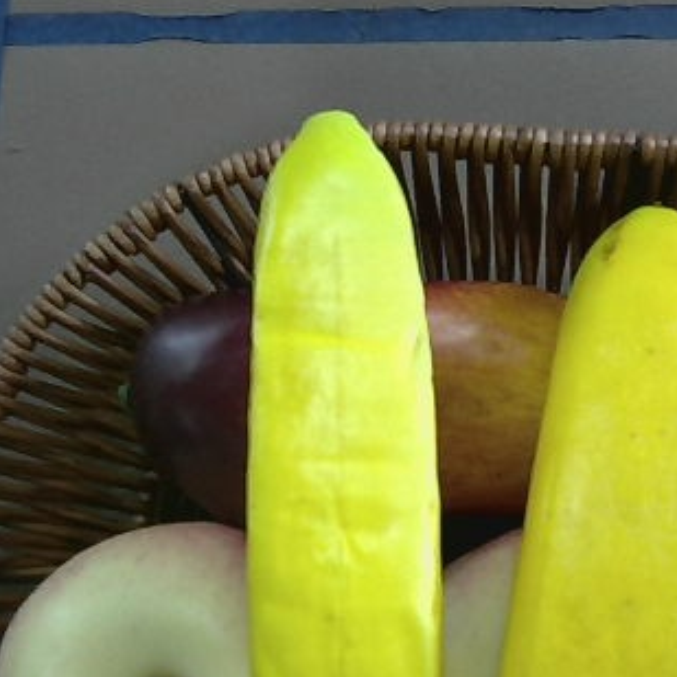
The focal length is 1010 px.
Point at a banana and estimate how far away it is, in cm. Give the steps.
Pixel: (345, 487)
Opposite edges: (249, 487), (437, 484)
Span in pixels = sqrt((437 - 249)**2 + (487 - 484)**2) = 188 px
Physical span ~ 3.2 cm
Distance from the camera = focal length * physical span / span in pixels = 1010 * 3.2 / 188 = 17.2 cm
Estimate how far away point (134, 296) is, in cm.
25.4
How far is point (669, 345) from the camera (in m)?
0.18
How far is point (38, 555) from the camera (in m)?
0.26
